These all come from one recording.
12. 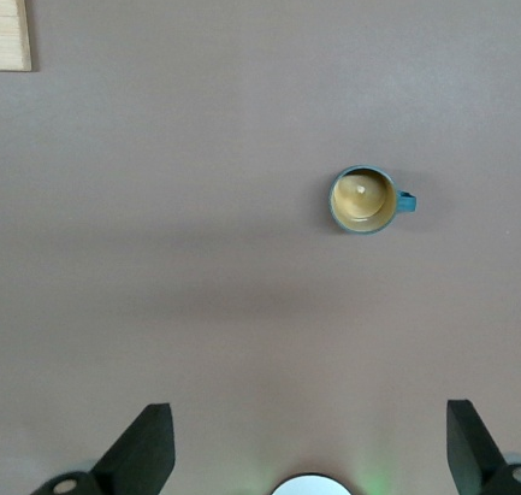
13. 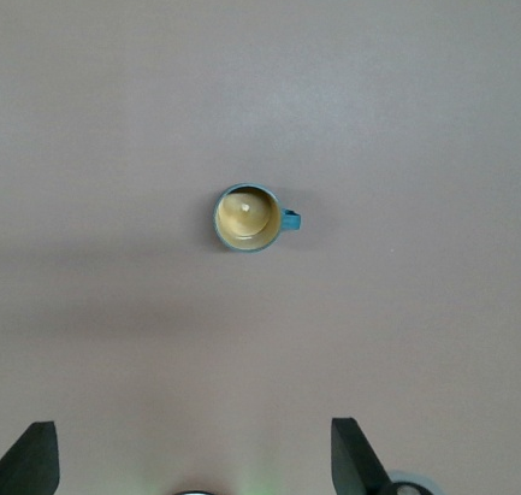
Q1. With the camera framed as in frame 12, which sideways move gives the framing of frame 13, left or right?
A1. Right.

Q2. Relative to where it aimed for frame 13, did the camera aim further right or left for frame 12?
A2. Left.

